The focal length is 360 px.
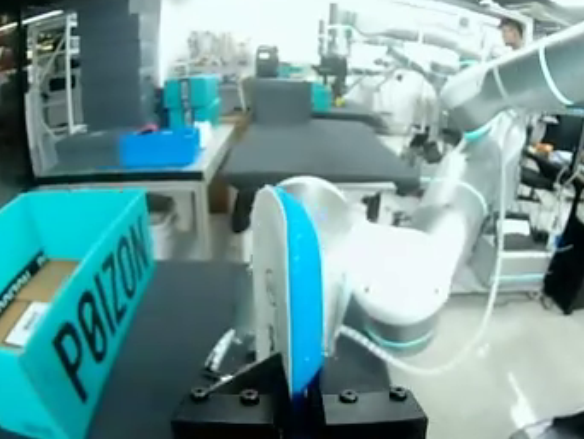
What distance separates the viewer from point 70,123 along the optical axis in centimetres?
335.1

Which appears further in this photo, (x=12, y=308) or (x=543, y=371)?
(x=543, y=371)

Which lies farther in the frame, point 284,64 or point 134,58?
point 284,64

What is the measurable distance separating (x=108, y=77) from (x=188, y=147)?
2.029 feet

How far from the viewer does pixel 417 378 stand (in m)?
1.294

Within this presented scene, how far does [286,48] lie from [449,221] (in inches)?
236.57

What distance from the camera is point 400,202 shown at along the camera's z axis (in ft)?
9.941

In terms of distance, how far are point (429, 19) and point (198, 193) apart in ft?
3.538

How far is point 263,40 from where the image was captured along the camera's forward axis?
563.7 centimetres

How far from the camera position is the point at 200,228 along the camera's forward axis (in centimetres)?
135.8

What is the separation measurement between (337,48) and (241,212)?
0.742m

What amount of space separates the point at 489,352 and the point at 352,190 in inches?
39.94

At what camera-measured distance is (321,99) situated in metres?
2.585

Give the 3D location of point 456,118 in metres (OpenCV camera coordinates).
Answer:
(0.274, -0.171, 0.542)

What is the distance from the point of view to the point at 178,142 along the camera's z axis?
53.53 inches

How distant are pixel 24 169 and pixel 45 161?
1.528ft

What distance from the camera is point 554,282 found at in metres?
1.717

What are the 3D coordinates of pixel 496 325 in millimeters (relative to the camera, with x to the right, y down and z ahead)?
(1048, 538, 1585)

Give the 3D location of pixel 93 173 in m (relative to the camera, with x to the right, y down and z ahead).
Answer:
(-0.786, -0.188, 1.265)

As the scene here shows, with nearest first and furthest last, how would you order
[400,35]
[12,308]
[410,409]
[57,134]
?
[410,409] → [12,308] → [400,35] → [57,134]

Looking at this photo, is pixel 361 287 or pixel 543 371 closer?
pixel 361 287

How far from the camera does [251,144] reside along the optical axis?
5.326ft

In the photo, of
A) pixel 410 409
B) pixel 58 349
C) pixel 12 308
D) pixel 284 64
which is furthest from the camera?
pixel 284 64
